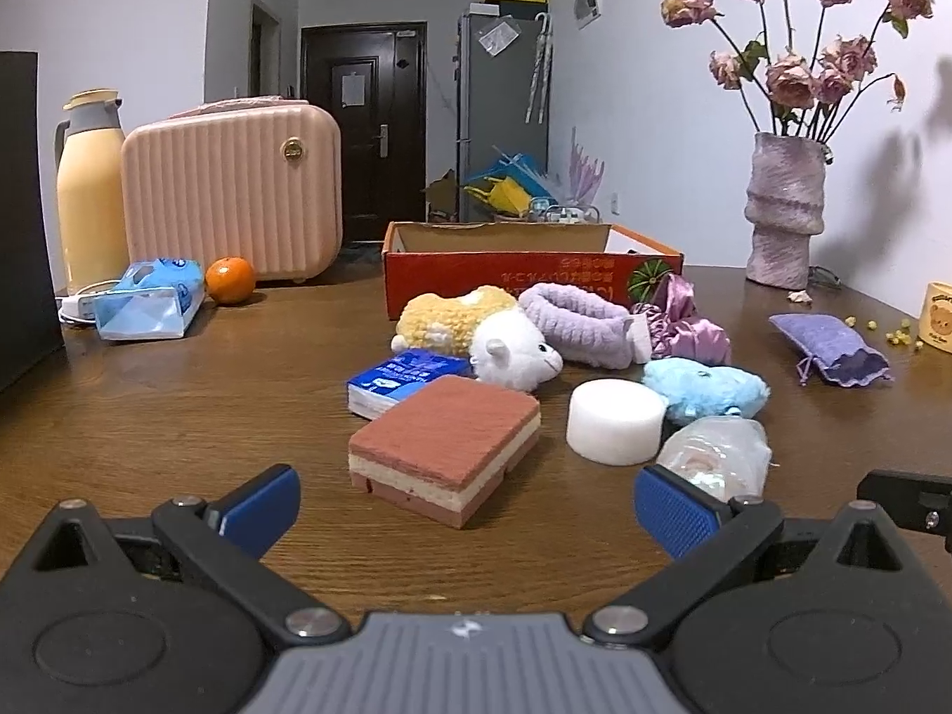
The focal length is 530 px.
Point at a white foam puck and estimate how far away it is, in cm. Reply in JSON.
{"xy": [616, 419], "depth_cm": 28.8}
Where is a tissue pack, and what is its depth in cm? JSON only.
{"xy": [149, 307], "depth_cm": 45.7}
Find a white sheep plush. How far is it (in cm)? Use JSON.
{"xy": [514, 353], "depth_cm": 36.1}
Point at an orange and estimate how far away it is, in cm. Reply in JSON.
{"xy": [230, 280], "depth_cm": 56.7}
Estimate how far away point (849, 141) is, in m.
0.726
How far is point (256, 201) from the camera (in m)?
0.608
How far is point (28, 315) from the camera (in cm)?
38.3
